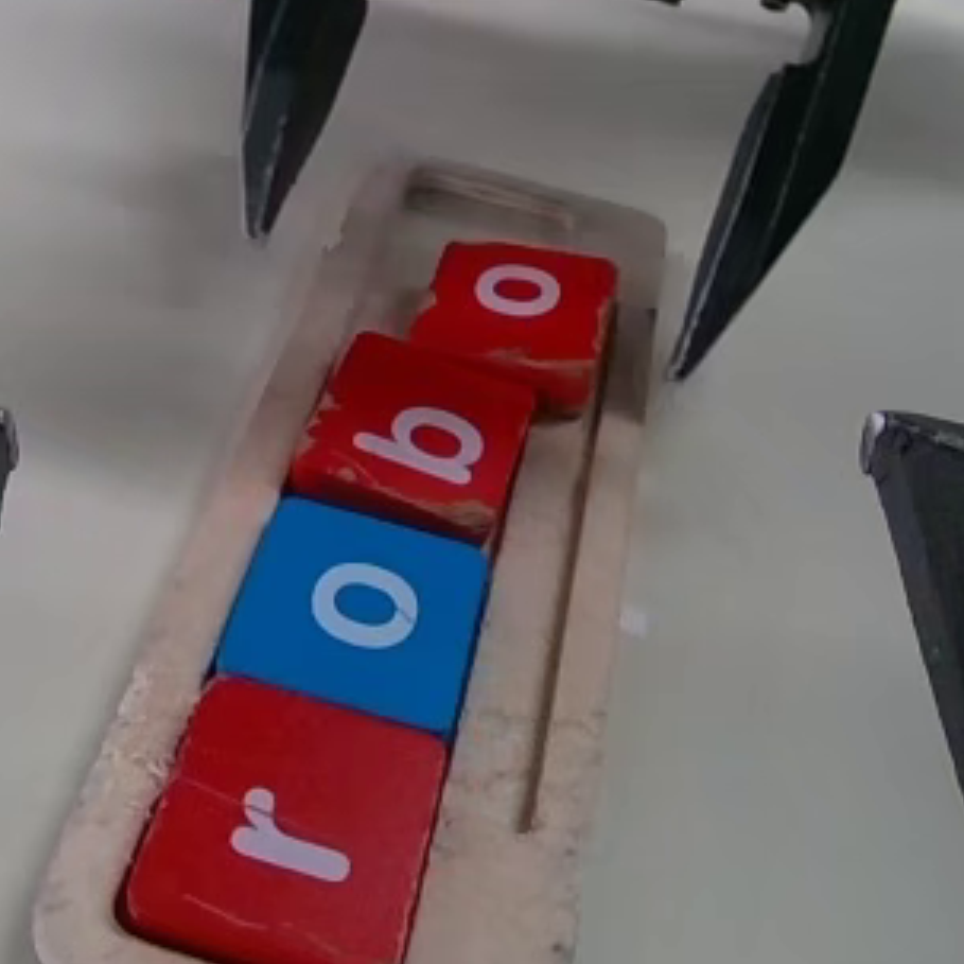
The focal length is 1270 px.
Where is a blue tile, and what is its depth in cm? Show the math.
Location: (361, 612)
Edges: (247, 581), (473, 644)
Size in the image = sqrt((473 - 247)**2 + (644 - 581)**2) = 235 px
True size ~ 3.1 cm
Distance from the camera = focal length * true size / size in the image = 1270 * 3.1 / 235 = 16.8 cm
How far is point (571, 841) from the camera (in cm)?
15.4
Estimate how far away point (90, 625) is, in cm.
17.3
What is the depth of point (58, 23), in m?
0.29
